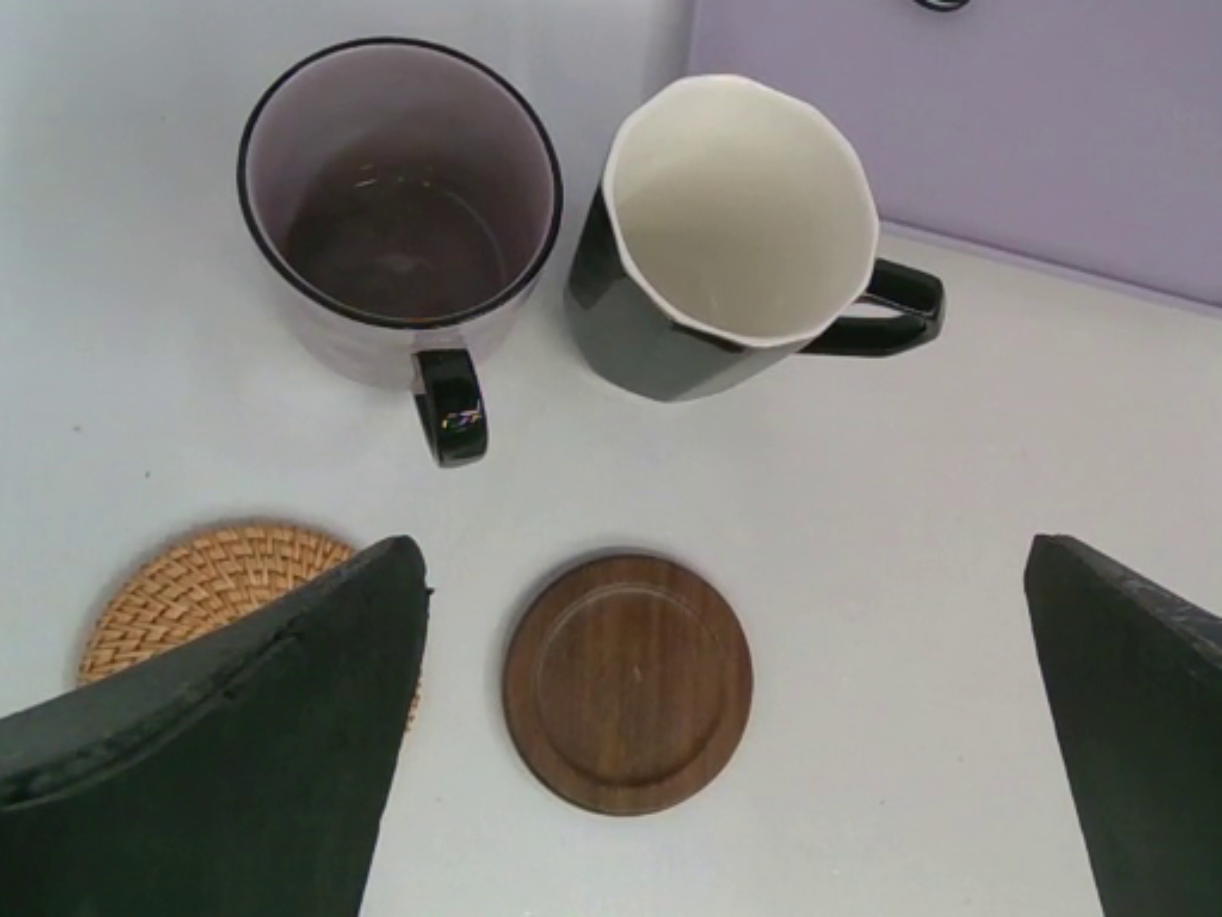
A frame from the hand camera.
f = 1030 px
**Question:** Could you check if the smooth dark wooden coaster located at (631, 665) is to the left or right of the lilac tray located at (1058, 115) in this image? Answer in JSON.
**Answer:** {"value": "left"}

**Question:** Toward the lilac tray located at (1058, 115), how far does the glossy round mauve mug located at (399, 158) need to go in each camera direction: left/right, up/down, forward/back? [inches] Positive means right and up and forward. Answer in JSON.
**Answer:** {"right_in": 10.6, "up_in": 2.2, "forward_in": 5.1}

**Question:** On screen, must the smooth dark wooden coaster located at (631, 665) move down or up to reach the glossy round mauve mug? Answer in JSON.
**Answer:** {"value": "up"}

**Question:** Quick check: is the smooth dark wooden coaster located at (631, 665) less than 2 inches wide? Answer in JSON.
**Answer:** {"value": false}

